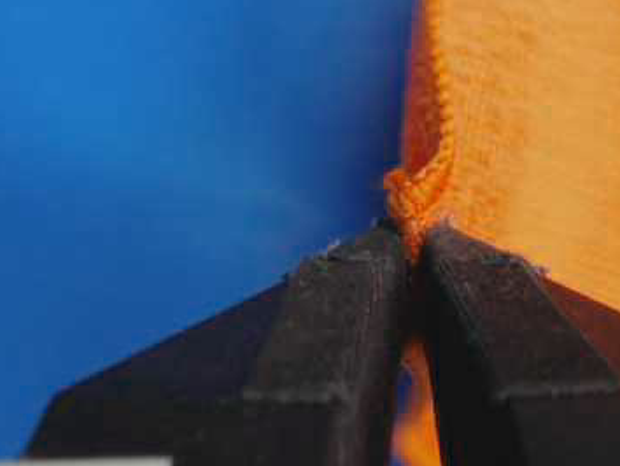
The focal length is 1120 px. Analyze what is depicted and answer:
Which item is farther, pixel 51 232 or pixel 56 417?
pixel 51 232

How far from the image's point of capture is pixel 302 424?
0.296 ft

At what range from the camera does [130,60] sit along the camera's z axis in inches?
9.94

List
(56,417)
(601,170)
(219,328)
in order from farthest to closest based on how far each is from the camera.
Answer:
(601,170) > (219,328) > (56,417)

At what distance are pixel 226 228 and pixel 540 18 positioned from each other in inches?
3.11

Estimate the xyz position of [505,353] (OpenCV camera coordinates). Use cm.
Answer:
(1.8, 1.1, 10.4)

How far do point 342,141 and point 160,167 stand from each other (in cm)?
4.0

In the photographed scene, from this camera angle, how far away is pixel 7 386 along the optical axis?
231 millimetres

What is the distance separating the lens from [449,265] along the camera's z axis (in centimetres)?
13.4

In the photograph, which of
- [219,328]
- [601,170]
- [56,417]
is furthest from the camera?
[601,170]

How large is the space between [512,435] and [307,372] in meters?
0.02

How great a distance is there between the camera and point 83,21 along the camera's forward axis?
0.26 m

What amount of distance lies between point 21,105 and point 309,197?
69 millimetres

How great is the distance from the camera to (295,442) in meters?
0.09

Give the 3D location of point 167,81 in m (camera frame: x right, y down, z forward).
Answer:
(-0.032, -0.034, 0.250)

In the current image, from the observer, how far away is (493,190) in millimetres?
219

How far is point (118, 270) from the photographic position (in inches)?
9.32

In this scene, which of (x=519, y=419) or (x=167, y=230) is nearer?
(x=519, y=419)

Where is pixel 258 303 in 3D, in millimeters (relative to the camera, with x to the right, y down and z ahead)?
(-6, 8, 121)

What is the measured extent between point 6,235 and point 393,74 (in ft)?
0.30

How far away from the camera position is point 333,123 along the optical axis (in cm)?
24.3

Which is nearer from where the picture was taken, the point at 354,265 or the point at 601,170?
the point at 354,265

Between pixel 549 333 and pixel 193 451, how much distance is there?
4.0 cm
